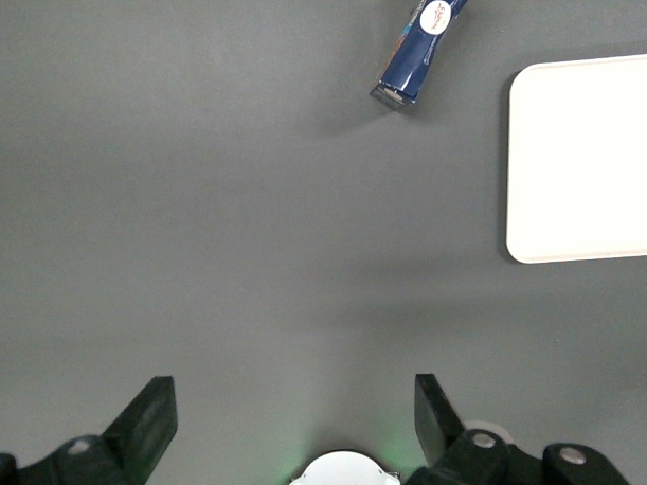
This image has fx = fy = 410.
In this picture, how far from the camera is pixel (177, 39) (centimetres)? around 46.7 centimetres
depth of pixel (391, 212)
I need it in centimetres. around 53.3 centimetres
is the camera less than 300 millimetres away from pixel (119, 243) no
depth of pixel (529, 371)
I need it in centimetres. around 58.6 centimetres
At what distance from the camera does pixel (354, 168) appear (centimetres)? around 52.0 centimetres
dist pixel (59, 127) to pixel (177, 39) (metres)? around 0.183 metres
